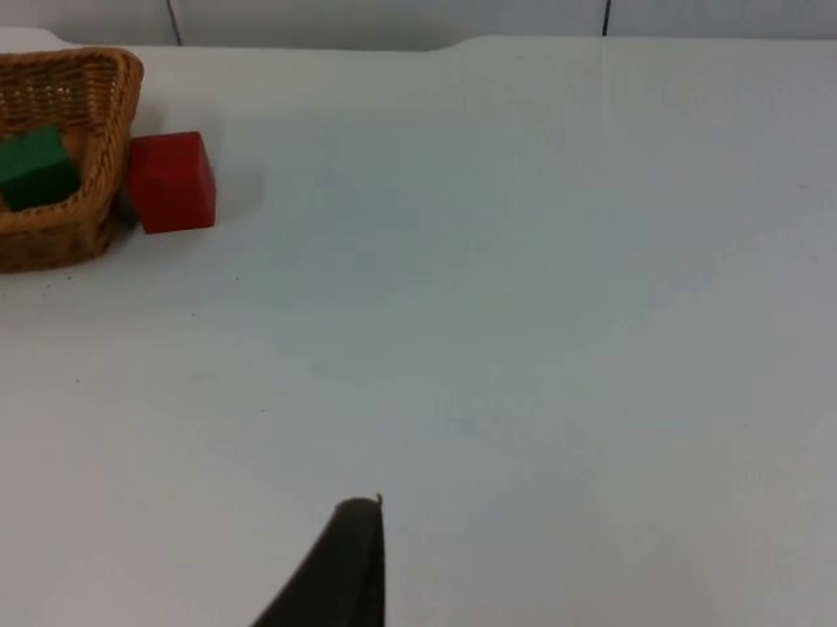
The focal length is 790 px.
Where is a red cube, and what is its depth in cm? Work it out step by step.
Location: (171, 180)
Opposite edges: (165, 135), (175, 231)
Apparent size = √((175 − 165)² + (231 − 135)²) = 97 px
Actual size ≈ 6.7 cm
Depth = focal length × actual size / apparent size = 790 × 6.7 / 97 = 54.6 cm
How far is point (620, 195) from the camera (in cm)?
58.3
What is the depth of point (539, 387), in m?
0.475
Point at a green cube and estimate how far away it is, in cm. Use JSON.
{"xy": [35, 165], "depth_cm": 52.5}
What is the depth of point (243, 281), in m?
0.542
